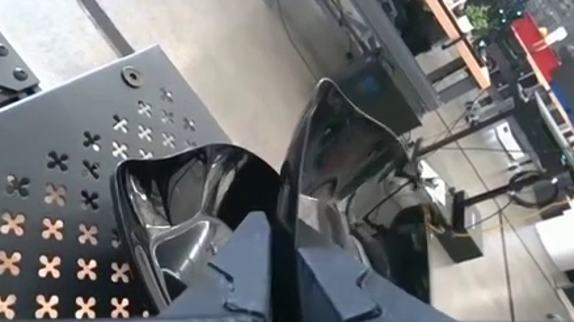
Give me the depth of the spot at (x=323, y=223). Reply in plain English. The spot at (x=323, y=223) has a depth from the camera of 13.2 cm.
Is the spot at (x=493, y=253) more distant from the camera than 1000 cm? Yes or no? no
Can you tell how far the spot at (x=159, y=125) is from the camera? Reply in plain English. The z-distance from the camera to the spot at (x=159, y=125) is 17.1 cm.
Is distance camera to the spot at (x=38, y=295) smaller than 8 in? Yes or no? yes
